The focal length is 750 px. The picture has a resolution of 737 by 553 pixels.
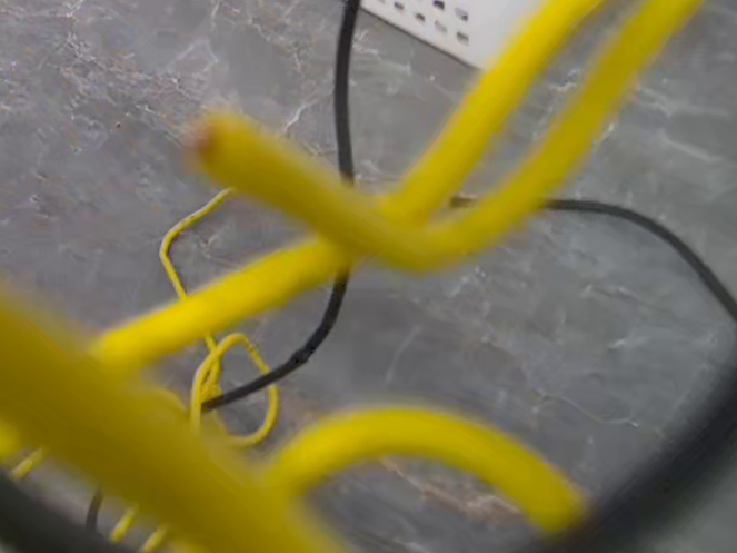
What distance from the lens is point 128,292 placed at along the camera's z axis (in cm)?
27.6

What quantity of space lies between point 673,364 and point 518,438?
2.07 inches

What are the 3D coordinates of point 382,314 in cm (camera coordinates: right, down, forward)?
(0.2, 1.1, 27.7)

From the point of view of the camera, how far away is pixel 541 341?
27.5 cm

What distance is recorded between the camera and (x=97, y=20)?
14.37 inches

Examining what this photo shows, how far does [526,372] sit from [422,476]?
0.156 ft

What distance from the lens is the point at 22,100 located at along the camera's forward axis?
0.331m

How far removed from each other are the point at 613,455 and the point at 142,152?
0.197 meters

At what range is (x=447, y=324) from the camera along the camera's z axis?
10.88 inches

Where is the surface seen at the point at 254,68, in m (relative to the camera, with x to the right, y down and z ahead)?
(-0.053, -0.091, 0.345)

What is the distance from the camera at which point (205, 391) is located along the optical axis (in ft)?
0.841

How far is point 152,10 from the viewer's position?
0.369 meters

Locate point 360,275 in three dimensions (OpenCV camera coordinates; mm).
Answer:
(-5, -1, 285)

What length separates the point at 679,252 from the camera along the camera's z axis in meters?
0.293

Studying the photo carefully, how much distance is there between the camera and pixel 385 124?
1.069ft
